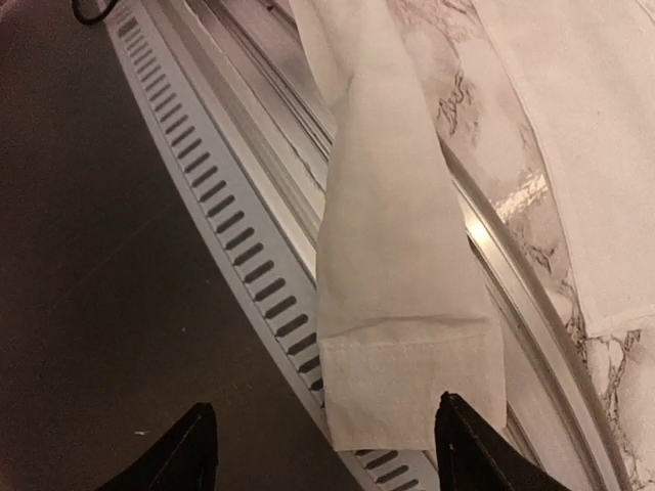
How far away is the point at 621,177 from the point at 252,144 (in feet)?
0.72

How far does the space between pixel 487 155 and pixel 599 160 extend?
7.5cm

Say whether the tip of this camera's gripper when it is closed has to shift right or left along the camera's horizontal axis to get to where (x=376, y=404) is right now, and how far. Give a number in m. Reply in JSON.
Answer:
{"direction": "right", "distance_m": 0.026}

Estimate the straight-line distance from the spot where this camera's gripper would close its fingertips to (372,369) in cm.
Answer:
6.6

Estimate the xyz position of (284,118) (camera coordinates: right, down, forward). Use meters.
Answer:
(-0.020, -0.070, 0.189)

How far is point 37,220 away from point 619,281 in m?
0.39

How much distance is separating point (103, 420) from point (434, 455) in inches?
7.94

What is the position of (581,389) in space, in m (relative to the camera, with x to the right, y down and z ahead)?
(0.144, 0.080, 0.144)

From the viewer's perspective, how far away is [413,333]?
14.9 centimetres

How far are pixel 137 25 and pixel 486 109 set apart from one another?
0.27 m

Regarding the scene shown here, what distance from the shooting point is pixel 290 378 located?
0.17 metres

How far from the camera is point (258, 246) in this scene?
181 millimetres

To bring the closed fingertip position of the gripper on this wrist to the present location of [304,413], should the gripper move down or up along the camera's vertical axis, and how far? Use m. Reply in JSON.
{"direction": "down", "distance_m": 0.035}

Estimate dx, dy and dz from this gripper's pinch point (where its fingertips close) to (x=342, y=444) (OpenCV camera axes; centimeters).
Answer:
(1.1, 5.0, 6.5)

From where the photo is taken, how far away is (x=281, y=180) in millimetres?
184

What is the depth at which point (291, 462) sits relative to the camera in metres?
0.16

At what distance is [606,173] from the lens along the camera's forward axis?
6.11 inches

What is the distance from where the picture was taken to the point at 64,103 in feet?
0.73

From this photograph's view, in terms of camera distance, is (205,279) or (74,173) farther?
(74,173)

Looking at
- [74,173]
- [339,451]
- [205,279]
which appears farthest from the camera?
[74,173]

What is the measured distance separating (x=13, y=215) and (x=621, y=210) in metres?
0.43

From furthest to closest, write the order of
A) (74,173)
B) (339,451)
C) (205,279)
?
(74,173) → (205,279) → (339,451)

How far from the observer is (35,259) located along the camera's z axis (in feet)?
0.68

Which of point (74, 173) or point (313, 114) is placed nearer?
point (313, 114)

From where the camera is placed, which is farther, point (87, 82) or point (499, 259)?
point (87, 82)

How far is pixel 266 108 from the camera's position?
192 millimetres

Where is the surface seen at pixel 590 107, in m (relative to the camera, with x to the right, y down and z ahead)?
(0.166, -0.083, 0.161)
